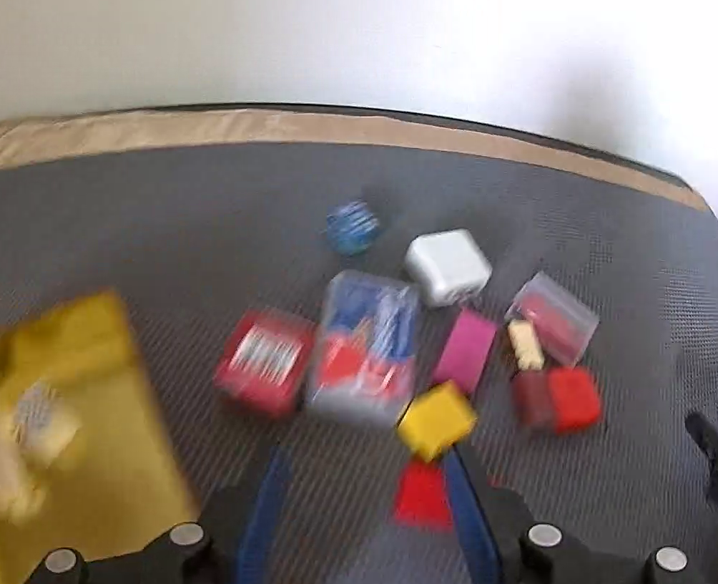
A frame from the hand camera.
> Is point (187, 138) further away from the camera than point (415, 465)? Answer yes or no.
Yes.
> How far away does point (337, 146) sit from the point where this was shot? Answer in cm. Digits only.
43.1
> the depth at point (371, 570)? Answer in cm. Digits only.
20.1
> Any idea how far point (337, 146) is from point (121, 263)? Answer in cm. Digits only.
24.0
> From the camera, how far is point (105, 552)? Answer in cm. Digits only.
18.7
